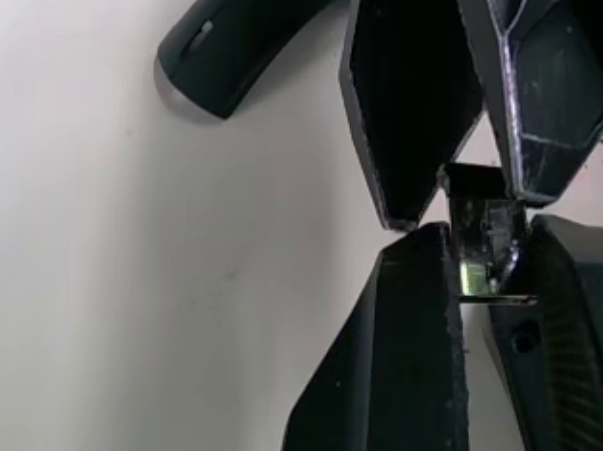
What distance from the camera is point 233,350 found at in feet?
0.805

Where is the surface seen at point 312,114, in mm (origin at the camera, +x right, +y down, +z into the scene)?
(4, -42, 288)

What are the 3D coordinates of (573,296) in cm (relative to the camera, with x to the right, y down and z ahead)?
(2.7, 0.7, 7.4)

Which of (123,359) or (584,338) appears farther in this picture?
(123,359)

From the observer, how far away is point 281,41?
0.295 m

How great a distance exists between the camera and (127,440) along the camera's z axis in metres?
0.240

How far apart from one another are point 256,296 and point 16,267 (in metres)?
0.095

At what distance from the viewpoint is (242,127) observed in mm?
294

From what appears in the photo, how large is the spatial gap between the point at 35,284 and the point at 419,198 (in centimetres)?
18.0

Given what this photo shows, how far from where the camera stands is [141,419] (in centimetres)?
24.3

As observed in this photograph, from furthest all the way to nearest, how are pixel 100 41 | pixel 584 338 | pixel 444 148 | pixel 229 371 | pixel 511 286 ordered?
pixel 100 41 → pixel 229 371 → pixel 444 148 → pixel 511 286 → pixel 584 338

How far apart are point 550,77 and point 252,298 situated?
7.04 inches

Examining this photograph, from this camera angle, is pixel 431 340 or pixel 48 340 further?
pixel 48 340

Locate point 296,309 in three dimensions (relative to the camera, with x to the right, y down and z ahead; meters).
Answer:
(-0.001, 0.026, 0.245)

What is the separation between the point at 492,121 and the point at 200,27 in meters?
0.230

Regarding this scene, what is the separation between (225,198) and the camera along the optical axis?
27.8 cm

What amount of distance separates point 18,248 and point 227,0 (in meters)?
0.120

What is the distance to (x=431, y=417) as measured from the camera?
0.064 metres

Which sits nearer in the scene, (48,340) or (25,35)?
(48,340)

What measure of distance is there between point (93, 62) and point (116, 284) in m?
0.117

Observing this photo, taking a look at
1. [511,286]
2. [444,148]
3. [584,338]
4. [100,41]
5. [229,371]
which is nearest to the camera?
[584,338]

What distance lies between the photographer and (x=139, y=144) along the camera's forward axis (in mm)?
305

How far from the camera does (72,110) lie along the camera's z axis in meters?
0.327
